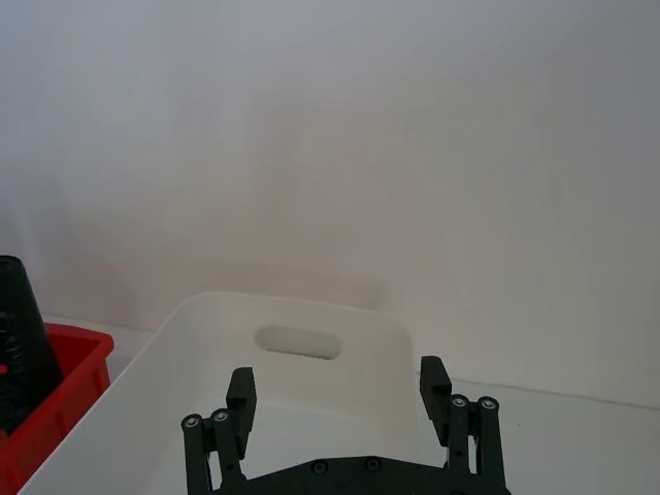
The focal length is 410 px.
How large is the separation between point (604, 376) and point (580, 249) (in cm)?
15.8

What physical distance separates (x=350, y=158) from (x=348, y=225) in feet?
0.213

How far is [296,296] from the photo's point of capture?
1.432ft

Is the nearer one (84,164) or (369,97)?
(369,97)

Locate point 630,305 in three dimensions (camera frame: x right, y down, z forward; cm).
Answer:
(28.8, 5.5, 38.3)

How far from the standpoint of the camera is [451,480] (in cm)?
10.9

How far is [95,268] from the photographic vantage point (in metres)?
0.459

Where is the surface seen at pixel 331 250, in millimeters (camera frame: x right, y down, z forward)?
(3, 2, 405)

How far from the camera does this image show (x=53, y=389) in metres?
0.323

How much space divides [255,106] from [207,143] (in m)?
0.059

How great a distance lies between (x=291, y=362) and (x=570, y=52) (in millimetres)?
343

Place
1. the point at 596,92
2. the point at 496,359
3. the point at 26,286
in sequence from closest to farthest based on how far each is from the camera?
1. the point at 26,286
2. the point at 596,92
3. the point at 496,359

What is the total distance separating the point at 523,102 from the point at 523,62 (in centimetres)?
3.0

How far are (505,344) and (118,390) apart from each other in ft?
1.186

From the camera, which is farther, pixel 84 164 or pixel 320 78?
pixel 84 164

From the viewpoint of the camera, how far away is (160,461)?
1.049ft

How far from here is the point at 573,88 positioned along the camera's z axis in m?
0.311

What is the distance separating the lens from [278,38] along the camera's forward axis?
32.7cm

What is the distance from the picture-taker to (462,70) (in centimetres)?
31.8

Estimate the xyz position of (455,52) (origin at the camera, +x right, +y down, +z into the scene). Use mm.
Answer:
(98, -152, 313)

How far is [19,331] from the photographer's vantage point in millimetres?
289

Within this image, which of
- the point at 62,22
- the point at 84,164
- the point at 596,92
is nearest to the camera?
the point at 596,92
